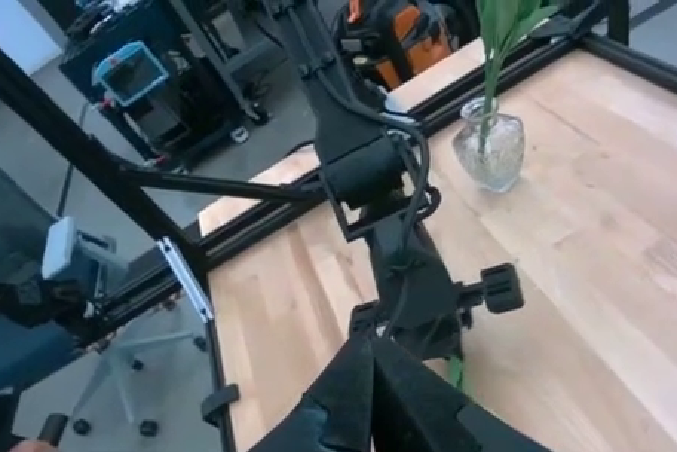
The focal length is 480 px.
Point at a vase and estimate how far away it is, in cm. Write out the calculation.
Location: (489, 141)
Endpoints: (479, 185), (498, 108)
Size in pixels = sqrt((498 - 479)**2 + (185 - 108)**2) = 79 px
True size ~ 10.4 cm
Depth = focal length * true size / size in pixels = 480 * 10.4 / 79 = 63.2 cm
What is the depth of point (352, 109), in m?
0.414
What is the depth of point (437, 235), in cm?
66.9
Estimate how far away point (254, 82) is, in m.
3.246
